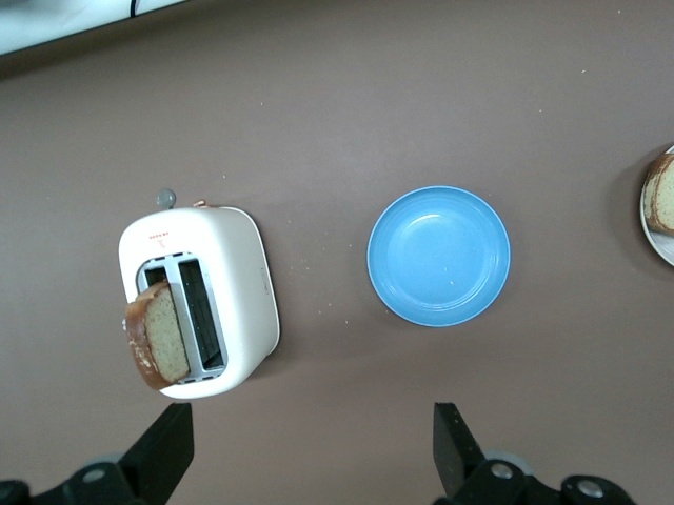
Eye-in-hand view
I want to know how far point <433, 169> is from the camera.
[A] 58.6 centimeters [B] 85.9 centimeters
[A]
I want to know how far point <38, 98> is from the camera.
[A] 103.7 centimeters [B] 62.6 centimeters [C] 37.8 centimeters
[B]
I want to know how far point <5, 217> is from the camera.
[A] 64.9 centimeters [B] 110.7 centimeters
[A]
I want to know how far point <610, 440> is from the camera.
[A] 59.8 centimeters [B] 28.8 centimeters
[A]
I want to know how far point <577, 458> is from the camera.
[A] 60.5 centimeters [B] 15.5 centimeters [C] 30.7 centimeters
[A]
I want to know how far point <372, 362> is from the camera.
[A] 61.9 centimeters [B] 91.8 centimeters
[A]
